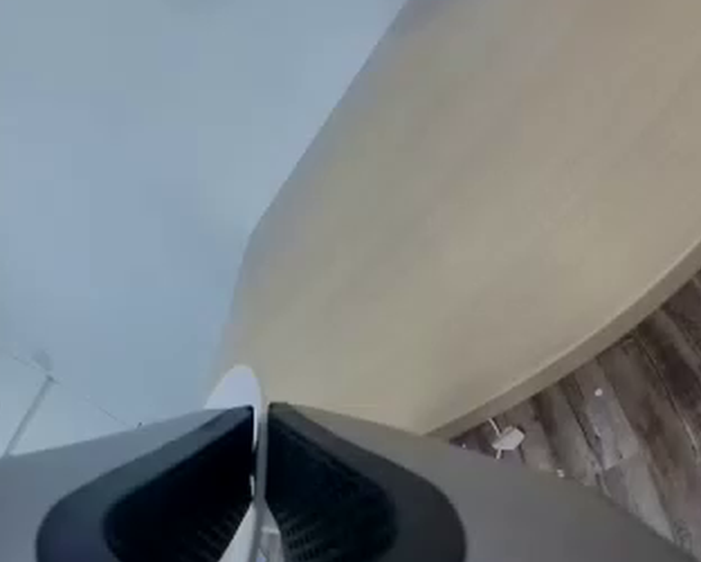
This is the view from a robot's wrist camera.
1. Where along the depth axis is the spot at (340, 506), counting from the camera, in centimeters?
7.6
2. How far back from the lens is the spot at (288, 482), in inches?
3.8
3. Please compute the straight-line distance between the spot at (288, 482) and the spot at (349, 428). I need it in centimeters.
2.7
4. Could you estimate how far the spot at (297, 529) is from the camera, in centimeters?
9.3
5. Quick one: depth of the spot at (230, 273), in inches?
49.3
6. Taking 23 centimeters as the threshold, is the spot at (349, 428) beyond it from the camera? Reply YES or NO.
NO
